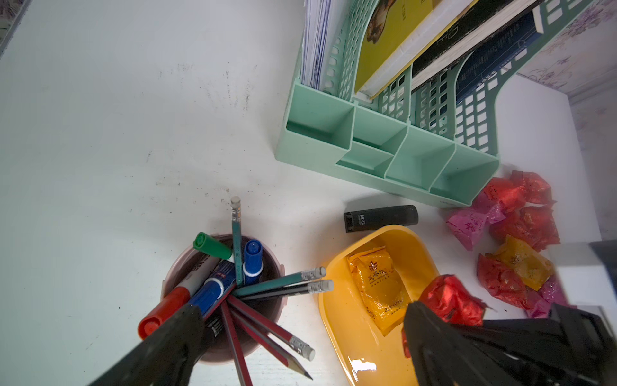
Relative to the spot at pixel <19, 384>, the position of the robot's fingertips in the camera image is higher.
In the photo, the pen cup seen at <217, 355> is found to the left of the gripper.
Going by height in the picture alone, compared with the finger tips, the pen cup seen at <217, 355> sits lower.
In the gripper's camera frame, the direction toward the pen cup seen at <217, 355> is down.
